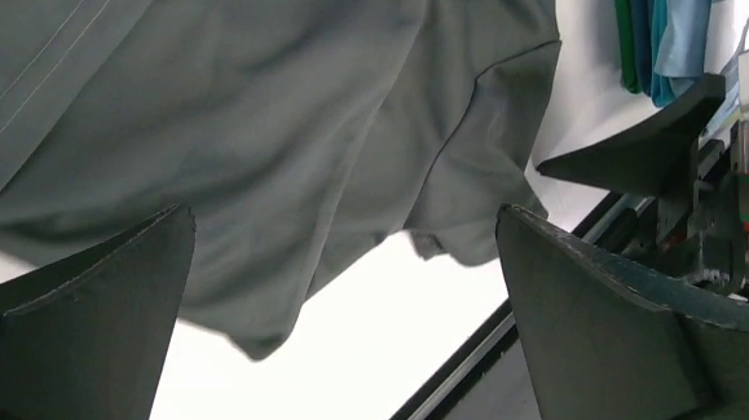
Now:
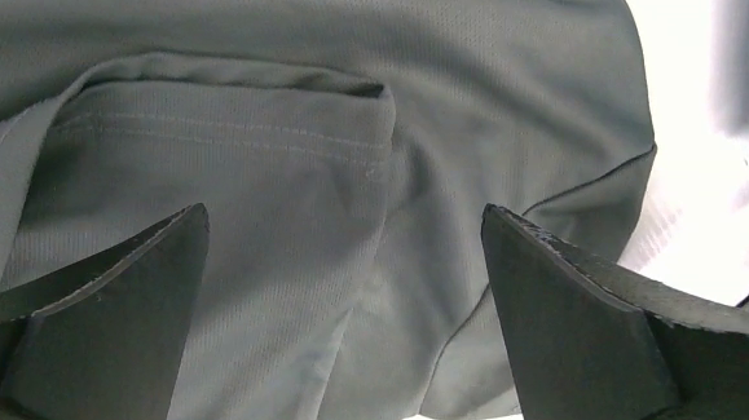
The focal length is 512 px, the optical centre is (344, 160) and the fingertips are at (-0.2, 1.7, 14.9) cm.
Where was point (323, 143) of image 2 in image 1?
out of view
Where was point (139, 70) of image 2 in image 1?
out of view
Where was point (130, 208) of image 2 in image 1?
out of view
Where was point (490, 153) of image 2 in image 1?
[474, 12]
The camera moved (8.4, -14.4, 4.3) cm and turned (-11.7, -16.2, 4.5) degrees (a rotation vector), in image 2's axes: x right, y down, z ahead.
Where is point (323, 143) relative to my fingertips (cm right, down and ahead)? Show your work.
Match in image 1: out of view, so can't triangulate
Estimated depth ≈ 17.2 cm
Right of the camera = (x - centre x) * depth / focal length = (323 - 344) * 17.2 / 512 = -0.7 cm
Down from the camera = (y - centre y) * depth / focal length = (143 - 160) * 17.2 / 512 = -0.6 cm
From the fingertips = (right, down, depth) - fingertips = (-0.7, -0.6, 17.2) - (-0.2, 1.7, 14.9) = (-0.5, -2.3, 2.3) cm
Would closing now pinch that exact spot? no
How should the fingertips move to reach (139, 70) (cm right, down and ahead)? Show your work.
Match in image 1: out of view, so can't triangulate
Estimated depth ≈ 15.3 cm
Right of the camera = (x - centre x) * depth / focal length = (139 - 344) * 15.3 / 512 = -6.1 cm
Down from the camera = (y - centre y) * depth / focal length = (70 - 160) * 15.3 / 512 = -2.7 cm
From the fingertips = (right, down, depth) - fingertips = (-6.1, -2.7, 15.3) - (-0.2, 1.7, 14.9) = (-5.9, -4.4, 0.4) cm
Would closing now pinch that exact spot? no
